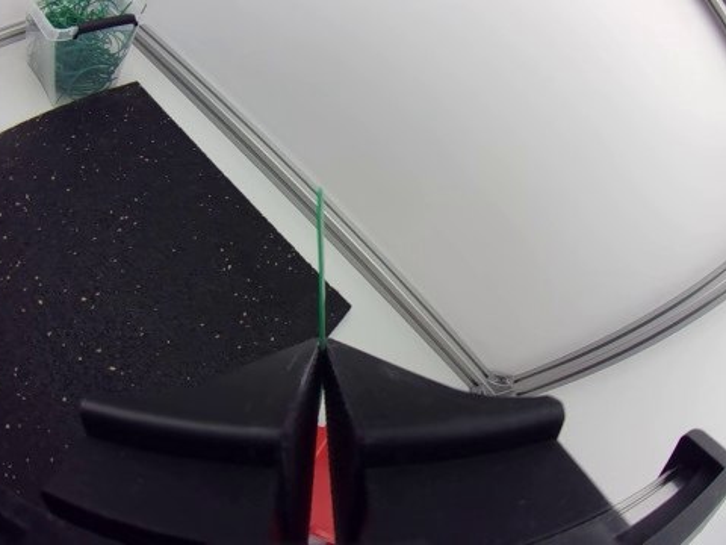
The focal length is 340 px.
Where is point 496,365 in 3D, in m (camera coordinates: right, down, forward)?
(0.280, 0.193, 0.660)

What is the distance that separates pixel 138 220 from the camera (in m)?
0.394

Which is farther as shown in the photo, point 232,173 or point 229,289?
point 232,173

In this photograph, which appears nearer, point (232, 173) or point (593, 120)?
point (593, 120)

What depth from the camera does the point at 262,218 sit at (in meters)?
0.528

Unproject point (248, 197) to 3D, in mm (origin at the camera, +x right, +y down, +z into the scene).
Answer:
(-191, -126, 547)

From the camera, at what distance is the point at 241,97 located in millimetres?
572

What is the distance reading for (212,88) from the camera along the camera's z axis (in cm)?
56.8

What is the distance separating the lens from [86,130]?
38.4 cm

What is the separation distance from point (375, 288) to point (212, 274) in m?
0.300

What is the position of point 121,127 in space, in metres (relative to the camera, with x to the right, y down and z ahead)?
(-0.394, -0.238, 0.429)

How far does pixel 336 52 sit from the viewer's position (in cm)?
45.5

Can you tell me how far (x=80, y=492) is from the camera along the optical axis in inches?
1.08

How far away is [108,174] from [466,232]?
0.566 metres

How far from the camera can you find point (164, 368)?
34.0 cm

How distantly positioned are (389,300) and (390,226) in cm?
13.6

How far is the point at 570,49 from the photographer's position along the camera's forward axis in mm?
314

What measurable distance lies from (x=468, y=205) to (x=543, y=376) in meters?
0.363

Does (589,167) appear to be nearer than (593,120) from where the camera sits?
No

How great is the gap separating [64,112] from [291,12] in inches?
16.71

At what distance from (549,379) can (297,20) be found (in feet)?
2.544
